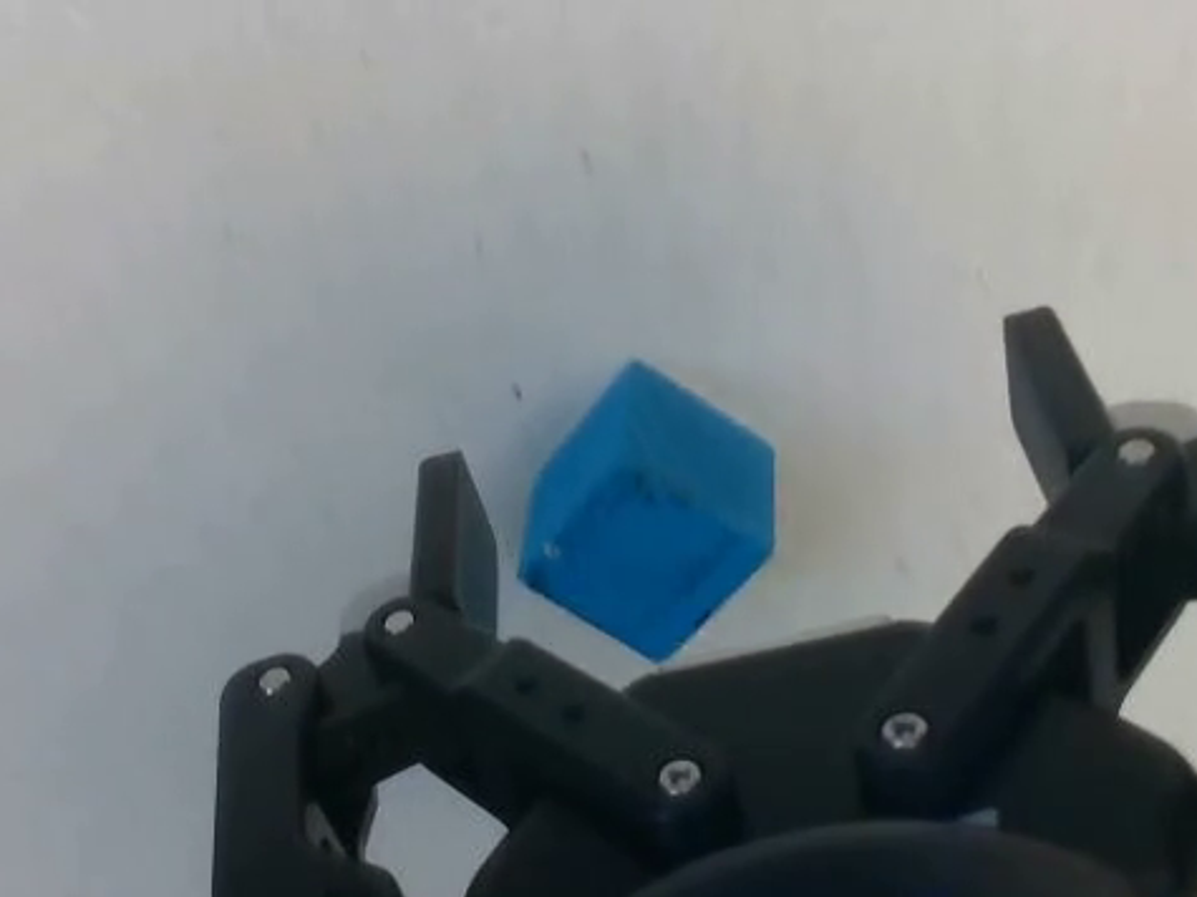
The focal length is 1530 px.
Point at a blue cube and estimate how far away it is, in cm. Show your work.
Position in the image: (653, 502)
Endpoints: (585, 619), (719, 414)
Span in the image = √((719 - 585)² + (619 - 414)²) = 245 px
Real span ≈ 6.8 cm
Distance = focal length × real span / span in the image = 1530 × 6.8 / 245 = 42.5 cm
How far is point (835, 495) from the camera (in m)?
0.440
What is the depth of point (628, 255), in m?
0.399
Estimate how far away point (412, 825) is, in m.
0.547
